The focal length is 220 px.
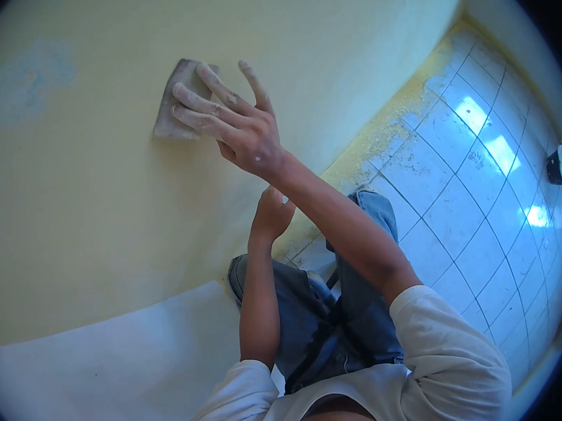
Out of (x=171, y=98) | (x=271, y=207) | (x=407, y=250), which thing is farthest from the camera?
(x=407, y=250)

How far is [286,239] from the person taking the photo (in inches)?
41.27

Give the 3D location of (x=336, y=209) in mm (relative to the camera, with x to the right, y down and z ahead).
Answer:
(81, -2, 308)

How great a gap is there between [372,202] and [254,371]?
1.271 ft

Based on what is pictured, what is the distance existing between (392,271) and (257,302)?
0.24 m

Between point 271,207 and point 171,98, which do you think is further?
point 271,207

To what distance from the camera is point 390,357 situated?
32.3 centimetres

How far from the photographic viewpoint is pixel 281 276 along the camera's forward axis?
1.507 feet

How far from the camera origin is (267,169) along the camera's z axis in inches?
11.37

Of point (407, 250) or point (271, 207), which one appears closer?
point (271, 207)

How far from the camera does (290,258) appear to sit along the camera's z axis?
1.03m

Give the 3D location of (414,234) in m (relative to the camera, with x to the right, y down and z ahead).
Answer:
(0.618, 0.110, 0.853)

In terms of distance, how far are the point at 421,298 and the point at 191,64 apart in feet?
1.28

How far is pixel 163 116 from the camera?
20.7cm

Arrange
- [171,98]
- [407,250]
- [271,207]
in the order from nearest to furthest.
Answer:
[171,98]
[271,207]
[407,250]

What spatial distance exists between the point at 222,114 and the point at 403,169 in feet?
3.05

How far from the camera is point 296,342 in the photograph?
0.40 m

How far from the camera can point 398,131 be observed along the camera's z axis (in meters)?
0.89

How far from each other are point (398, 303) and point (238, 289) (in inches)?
12.68

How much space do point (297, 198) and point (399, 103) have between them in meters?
0.97

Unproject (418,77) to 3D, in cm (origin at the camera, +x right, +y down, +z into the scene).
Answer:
(76.3, -71.4, 81.9)

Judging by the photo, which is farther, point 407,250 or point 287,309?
point 407,250

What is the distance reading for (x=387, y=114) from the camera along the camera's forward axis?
2.955 ft
